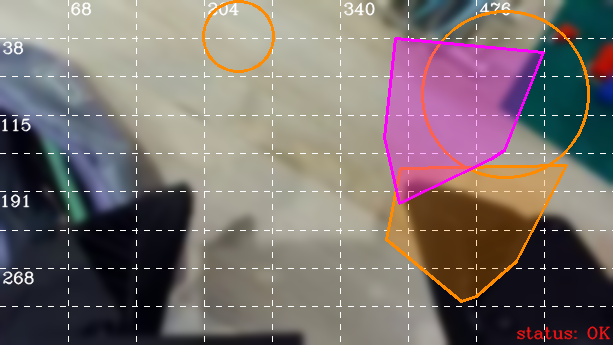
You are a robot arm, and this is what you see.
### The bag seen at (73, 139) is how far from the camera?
About 0.290 meters from the camera.

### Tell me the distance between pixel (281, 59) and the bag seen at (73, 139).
Somewhere around 0.194 meters.

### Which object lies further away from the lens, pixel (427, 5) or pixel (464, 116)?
Farther: pixel (464, 116)

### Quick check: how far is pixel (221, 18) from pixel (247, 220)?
That's roughly 0.182 meters.

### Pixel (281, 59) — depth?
Approximately 0.415 meters.

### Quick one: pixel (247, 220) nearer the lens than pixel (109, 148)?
no

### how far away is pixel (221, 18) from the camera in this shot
Roughly 0.415 meters from the viewpoint.

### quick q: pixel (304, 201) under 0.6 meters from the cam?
yes

